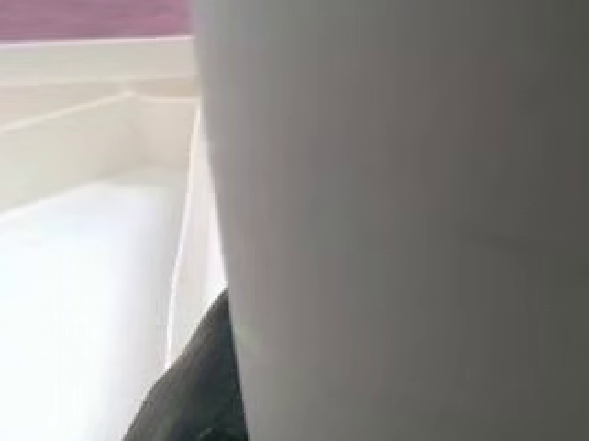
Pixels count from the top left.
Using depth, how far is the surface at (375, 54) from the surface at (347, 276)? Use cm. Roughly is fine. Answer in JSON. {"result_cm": 2}
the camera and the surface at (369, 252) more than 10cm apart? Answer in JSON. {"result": false}
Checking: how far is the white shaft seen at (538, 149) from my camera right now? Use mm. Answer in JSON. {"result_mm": 50}
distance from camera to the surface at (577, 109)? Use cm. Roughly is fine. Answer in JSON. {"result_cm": 5}
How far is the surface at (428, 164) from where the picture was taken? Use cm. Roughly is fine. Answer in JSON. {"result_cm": 5}
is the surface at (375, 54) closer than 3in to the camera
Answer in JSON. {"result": true}
